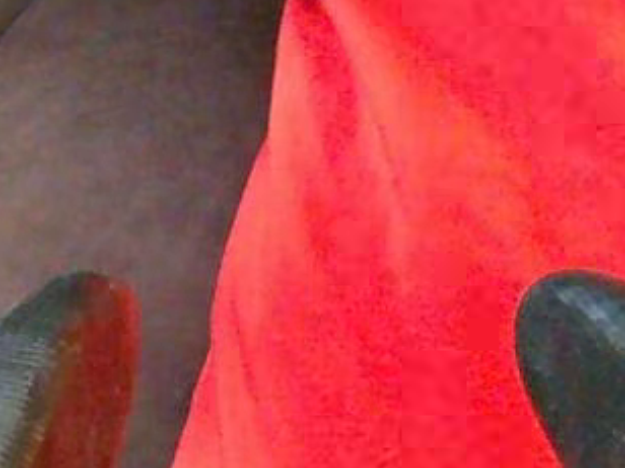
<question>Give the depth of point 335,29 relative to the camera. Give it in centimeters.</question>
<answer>That's 34.2 cm.</answer>
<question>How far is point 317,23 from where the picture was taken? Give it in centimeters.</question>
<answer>Looks like 35.1 cm.</answer>
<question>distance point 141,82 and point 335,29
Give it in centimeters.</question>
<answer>Around 13.4 cm, point to point.</answer>
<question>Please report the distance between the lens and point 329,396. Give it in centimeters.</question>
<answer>Close to 25.0 cm.</answer>
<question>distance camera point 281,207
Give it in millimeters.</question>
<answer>It's about 301 mm away.</answer>
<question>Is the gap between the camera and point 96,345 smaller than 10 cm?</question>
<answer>yep</answer>
